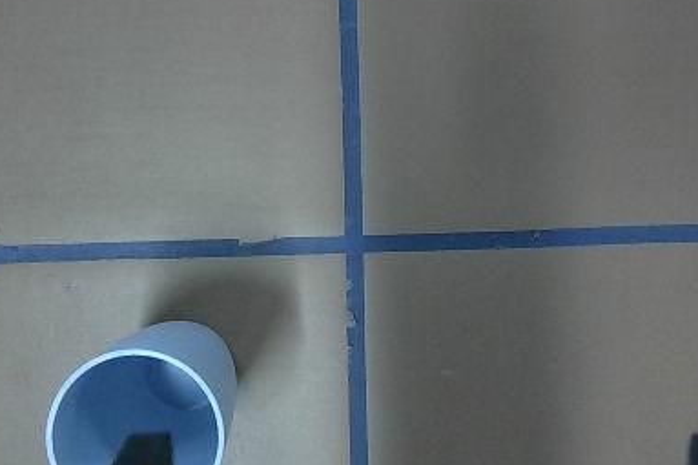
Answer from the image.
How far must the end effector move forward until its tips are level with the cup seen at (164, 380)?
30.3 centimetres
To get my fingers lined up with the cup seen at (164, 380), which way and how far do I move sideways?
12.3 centimetres left
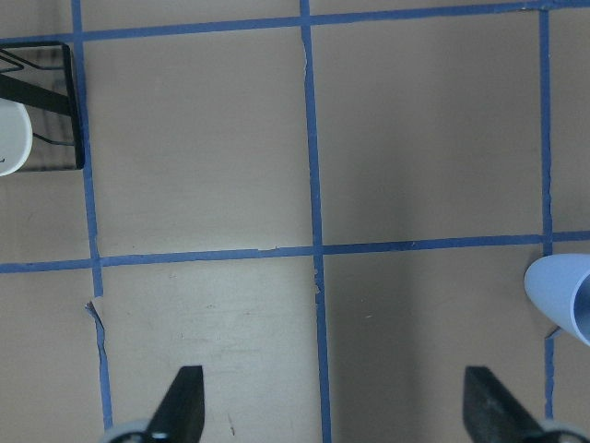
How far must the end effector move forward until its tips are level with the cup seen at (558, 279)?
22.1 centimetres
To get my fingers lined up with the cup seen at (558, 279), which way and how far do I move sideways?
21.8 centimetres right
